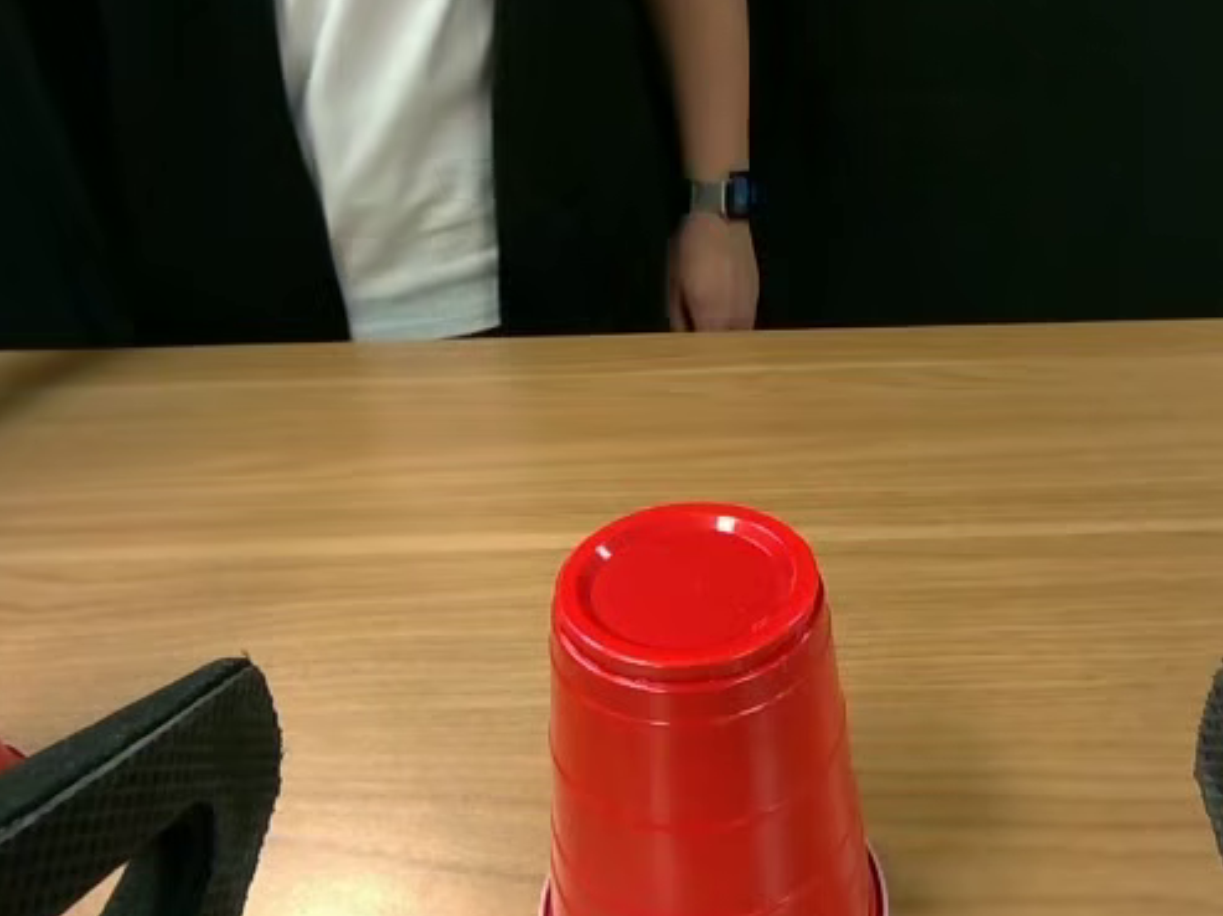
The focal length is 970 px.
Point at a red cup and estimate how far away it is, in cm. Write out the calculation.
Position in the image: (708, 827)
Edge pixels: (551, 728), (844, 728)
Apparent span = 844 - 551 = 293 px
Actual span ≈ 6.9 cm
Depth = focal length · actual span / apparent span = 970 · 6.9 / 293 = 22.8 cm
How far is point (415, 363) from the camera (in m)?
0.619
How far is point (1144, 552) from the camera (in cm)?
40.9
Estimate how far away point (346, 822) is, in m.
0.301
